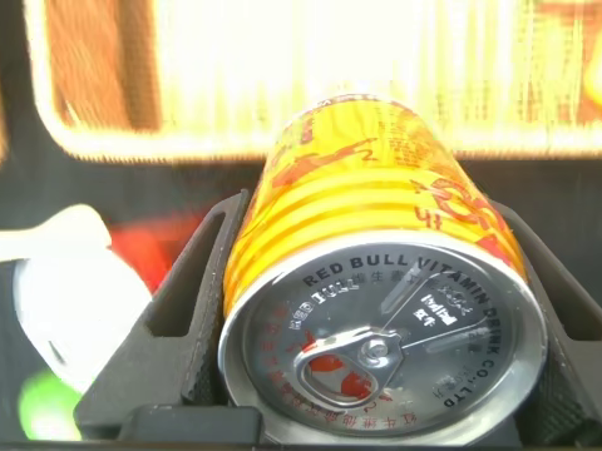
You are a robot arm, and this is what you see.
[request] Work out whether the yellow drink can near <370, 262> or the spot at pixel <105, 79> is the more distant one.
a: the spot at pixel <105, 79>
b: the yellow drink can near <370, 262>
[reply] a: the spot at pixel <105, 79>
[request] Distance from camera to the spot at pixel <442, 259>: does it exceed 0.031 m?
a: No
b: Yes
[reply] b: Yes
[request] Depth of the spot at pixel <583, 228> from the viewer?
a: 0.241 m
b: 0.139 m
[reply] a: 0.241 m
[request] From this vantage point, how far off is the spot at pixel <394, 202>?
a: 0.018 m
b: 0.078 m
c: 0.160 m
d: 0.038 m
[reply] b: 0.078 m
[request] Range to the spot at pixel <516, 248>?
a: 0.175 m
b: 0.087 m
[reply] b: 0.087 m
